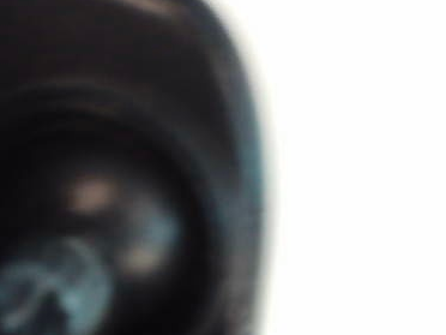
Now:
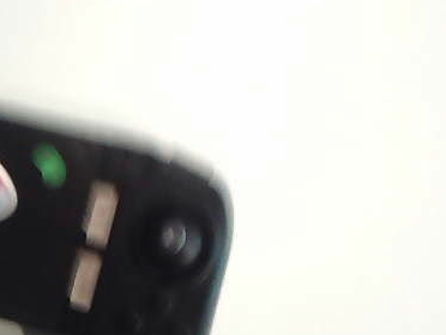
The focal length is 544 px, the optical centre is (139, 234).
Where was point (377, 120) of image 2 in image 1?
out of view
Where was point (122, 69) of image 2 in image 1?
out of view
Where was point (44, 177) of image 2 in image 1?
out of view
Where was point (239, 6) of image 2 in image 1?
out of view
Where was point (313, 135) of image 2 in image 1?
out of view
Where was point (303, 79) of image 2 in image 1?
out of view
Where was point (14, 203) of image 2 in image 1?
out of view
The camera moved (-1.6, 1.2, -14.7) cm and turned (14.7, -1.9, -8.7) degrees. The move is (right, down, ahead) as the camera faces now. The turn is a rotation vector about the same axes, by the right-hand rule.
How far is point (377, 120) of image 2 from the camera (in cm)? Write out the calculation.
Match in image 1: out of view, so can't triangulate
Estimated depth ≈ 22.5 cm
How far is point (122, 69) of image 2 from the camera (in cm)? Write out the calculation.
Match in image 1: out of view, so can't triangulate
Estimated depth ≈ 23.6 cm
